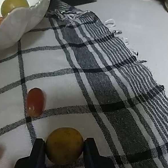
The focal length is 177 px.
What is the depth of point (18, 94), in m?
0.182
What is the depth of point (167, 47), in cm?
21.3
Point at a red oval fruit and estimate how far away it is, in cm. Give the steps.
Location: (35, 101)
Opposite edges: (35, 87), (35, 117)
Span in the image = 117 - 87 = 30 px
Real span: about 2.8 cm
Distance from the camera = focal length * real span / span in the image = 177 * 2.8 / 30 = 16.5 cm
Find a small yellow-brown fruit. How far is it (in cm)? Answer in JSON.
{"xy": [65, 145], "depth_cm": 11.2}
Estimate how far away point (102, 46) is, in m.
0.219
